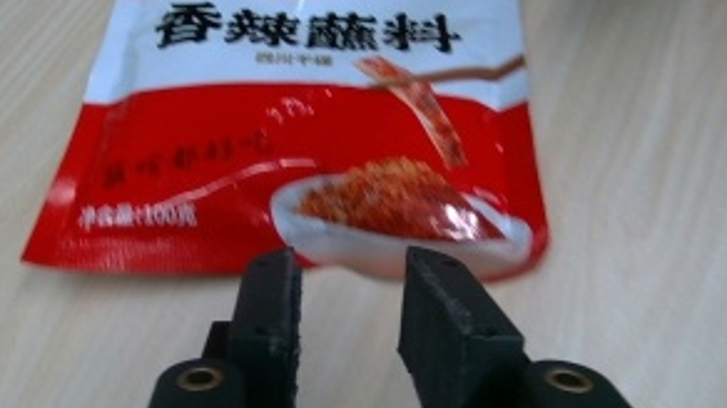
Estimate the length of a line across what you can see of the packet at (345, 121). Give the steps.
Real size ≈ 15.7 cm
Endpoints: (78, 121), (529, 121)
Size in pixels = 529 - 78 = 451 px
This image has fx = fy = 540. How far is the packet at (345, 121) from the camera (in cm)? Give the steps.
Distance from the camera = focal length × real size / size in pixels = 540 × 15.7 / 451 = 18.8 cm
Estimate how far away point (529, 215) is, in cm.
16.1
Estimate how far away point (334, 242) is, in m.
0.167
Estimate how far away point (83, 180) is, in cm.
17.9
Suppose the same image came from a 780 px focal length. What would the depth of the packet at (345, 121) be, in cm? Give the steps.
Distance from the camera = focal length × real size / size in pixels = 780 × 15.7 / 451 = 27.2 cm
